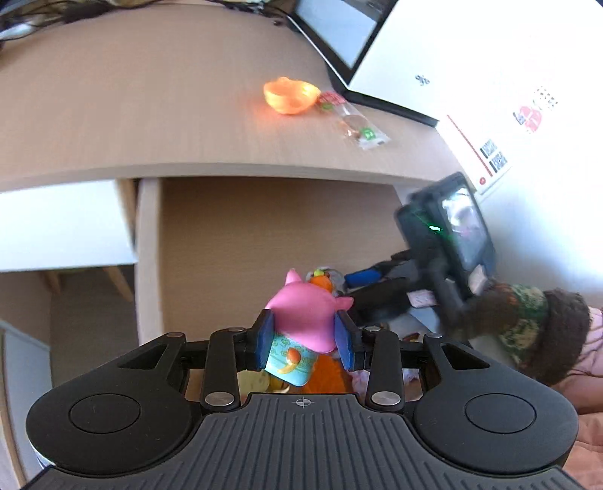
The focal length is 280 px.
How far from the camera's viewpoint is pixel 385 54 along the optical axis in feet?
0.910

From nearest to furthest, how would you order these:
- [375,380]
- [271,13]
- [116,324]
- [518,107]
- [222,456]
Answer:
1. [222,456]
2. [375,380]
3. [518,107]
4. [271,13]
5. [116,324]

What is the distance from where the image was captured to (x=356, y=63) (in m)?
0.284

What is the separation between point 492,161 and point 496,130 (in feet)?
0.157

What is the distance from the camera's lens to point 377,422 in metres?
0.053

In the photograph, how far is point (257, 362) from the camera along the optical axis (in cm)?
9.7

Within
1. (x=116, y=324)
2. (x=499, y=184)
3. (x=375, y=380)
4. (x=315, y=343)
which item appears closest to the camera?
(x=375, y=380)

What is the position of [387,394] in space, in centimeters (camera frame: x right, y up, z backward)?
(2.2, -3.5, -6.3)

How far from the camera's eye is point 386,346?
0.292 feet

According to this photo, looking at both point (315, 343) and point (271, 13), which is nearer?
point (315, 343)

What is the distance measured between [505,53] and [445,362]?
450mm

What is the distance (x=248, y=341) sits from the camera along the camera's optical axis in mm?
100

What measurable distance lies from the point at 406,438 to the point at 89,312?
1064mm

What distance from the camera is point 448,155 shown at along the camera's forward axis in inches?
15.23

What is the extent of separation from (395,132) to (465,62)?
181mm

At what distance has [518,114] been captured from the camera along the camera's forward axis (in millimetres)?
269

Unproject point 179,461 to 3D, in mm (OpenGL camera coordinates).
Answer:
(-24, -40, -40)

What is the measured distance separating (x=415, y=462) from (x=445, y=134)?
18.90 inches

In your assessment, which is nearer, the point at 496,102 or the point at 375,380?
the point at 375,380

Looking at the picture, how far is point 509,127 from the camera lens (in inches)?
11.38

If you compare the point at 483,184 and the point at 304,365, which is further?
the point at 483,184

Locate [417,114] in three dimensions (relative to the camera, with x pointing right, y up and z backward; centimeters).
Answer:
(18.8, 22.7, -39.3)

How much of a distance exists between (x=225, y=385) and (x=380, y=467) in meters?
0.044
